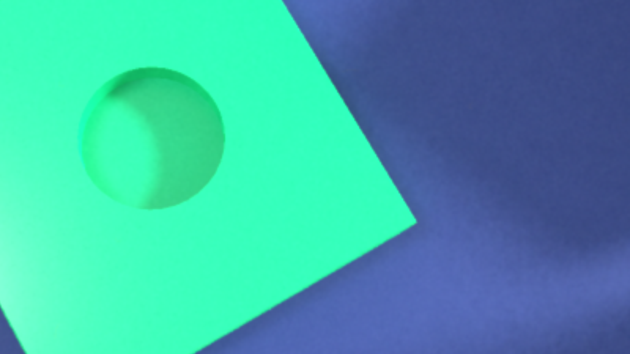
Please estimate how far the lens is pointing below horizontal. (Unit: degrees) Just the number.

77

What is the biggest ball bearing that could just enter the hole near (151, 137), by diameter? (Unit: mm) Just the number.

42

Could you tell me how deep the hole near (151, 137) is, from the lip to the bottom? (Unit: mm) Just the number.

11

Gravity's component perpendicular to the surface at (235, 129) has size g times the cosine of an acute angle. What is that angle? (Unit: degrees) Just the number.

0

